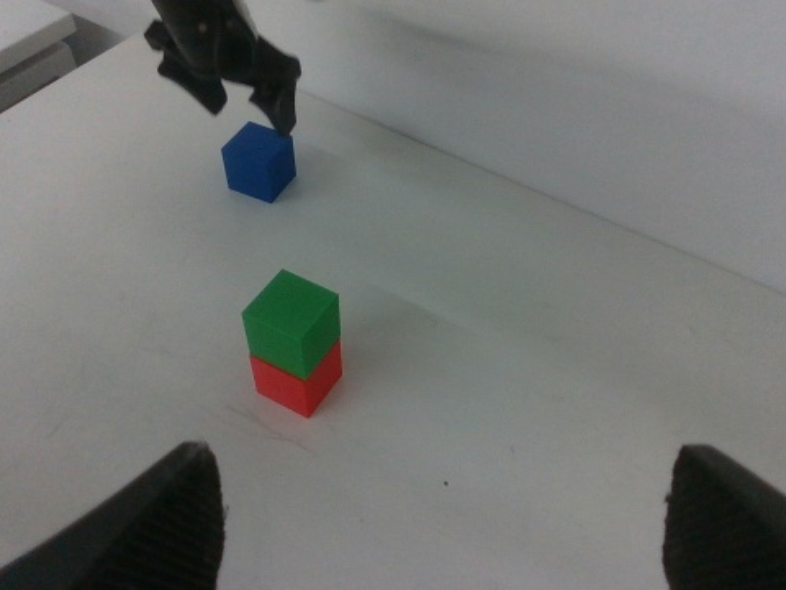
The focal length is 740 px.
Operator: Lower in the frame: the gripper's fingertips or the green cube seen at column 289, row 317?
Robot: The gripper's fingertips are lower in the frame.
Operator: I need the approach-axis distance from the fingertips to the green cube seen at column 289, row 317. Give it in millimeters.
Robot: 381 mm more.
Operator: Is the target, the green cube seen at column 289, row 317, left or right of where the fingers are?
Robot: Left.
